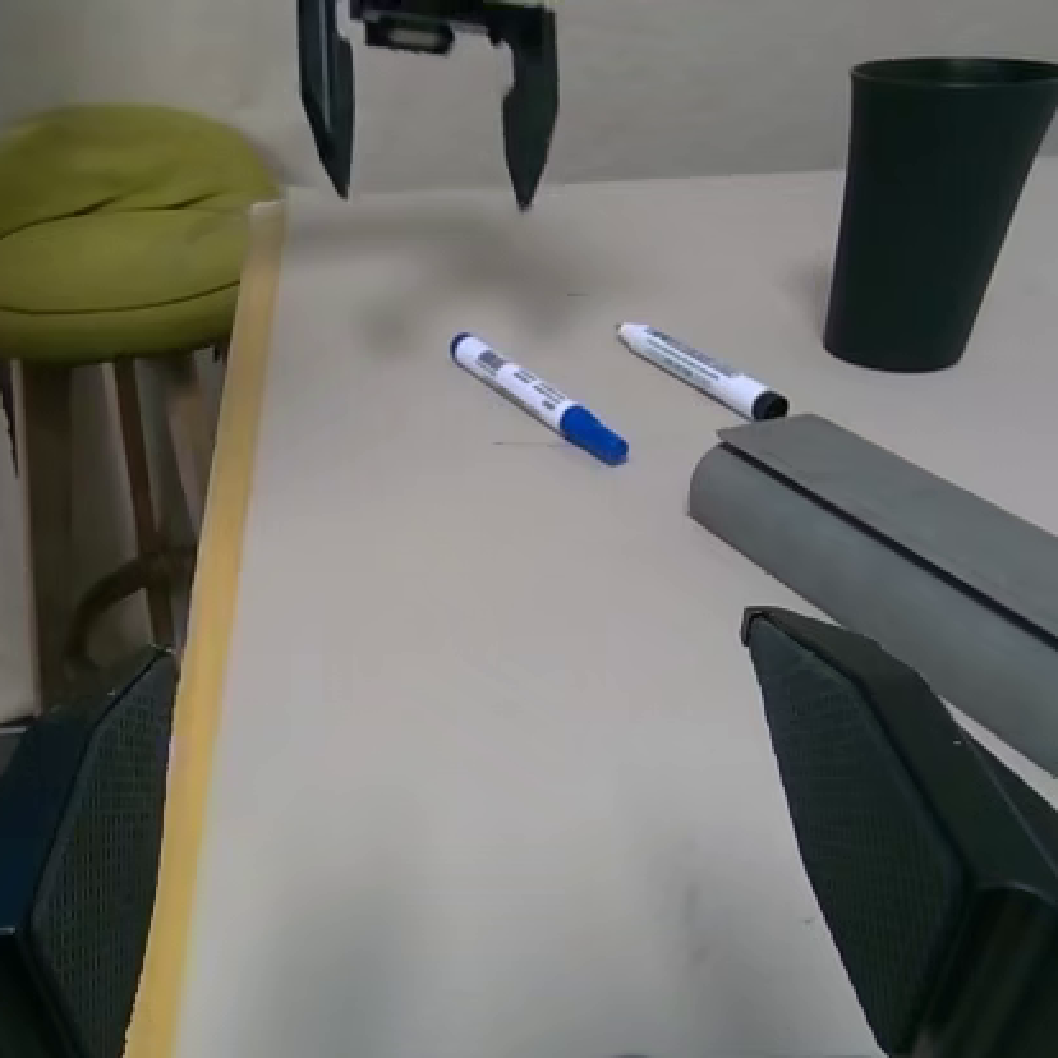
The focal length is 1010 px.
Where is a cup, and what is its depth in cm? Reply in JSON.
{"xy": [944, 129], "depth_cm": 39.0}
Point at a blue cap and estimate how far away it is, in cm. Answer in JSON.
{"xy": [581, 428], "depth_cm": 39.8}
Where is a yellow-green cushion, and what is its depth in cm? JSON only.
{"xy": [98, 223], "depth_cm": 93.7}
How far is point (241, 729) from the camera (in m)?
0.277
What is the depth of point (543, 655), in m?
0.298
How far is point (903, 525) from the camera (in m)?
0.293
